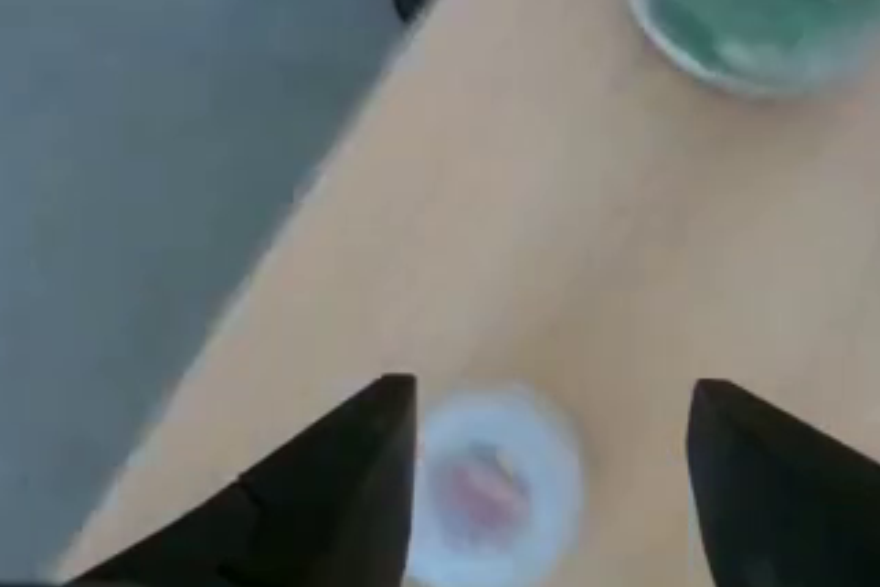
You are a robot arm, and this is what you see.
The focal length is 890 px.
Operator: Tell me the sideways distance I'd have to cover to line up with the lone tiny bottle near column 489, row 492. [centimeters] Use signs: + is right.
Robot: -0.7
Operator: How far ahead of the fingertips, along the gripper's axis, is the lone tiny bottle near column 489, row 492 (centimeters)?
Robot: 6.9
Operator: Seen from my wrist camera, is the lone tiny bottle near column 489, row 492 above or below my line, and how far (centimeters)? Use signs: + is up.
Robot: -5.6
